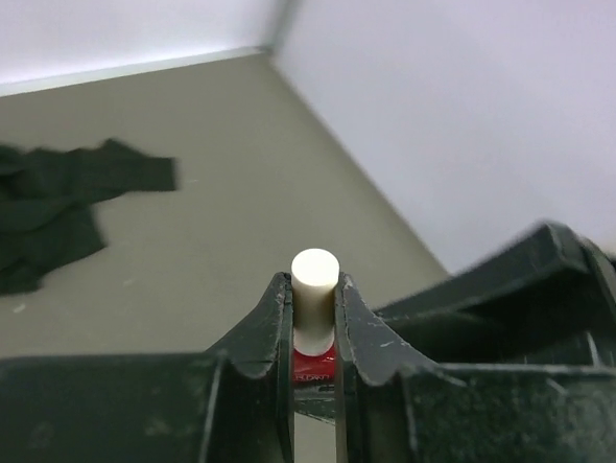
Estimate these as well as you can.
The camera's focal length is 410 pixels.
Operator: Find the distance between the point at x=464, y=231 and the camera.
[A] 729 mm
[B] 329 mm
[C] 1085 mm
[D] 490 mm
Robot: A
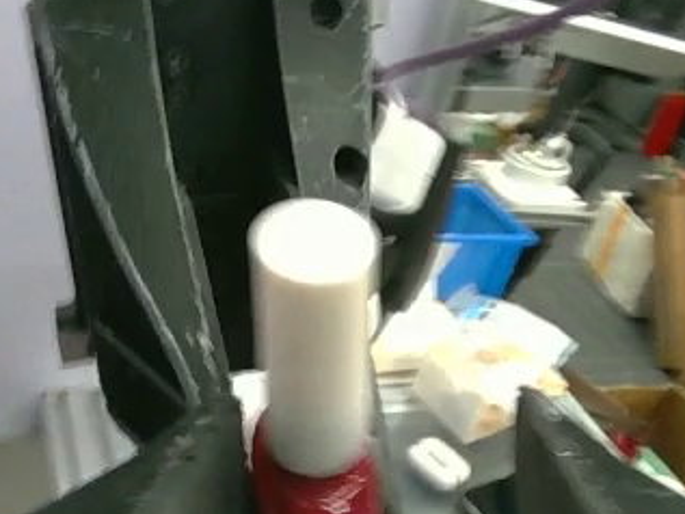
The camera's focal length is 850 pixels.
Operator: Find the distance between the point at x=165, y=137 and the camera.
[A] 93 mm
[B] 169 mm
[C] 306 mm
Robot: B
